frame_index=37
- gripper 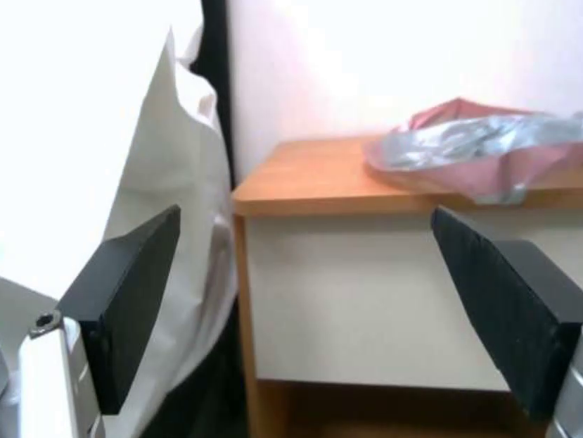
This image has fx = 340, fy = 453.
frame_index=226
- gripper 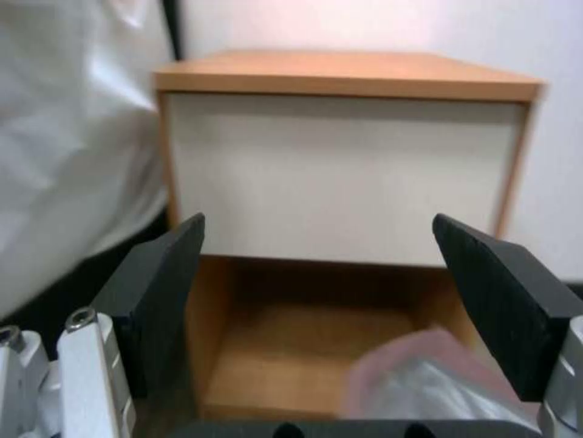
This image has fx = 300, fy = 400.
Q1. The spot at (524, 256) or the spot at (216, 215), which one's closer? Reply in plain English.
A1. When the spot at (216, 215) and the spot at (524, 256) are compared by distance to the camera, the closer is the spot at (524, 256).

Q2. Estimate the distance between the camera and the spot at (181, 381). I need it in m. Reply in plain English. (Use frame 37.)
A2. The z-distance from the camera to the spot at (181, 381) is 0.352 m.

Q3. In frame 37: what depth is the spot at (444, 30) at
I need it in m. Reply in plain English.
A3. Measured from the camera, the spot at (444, 30) is 0.581 m away.

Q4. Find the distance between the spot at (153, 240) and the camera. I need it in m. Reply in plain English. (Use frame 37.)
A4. Relative to the camera, the spot at (153, 240) sits at a depth of 0.108 m.

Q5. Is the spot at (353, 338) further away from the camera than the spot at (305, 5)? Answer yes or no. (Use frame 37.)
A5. No

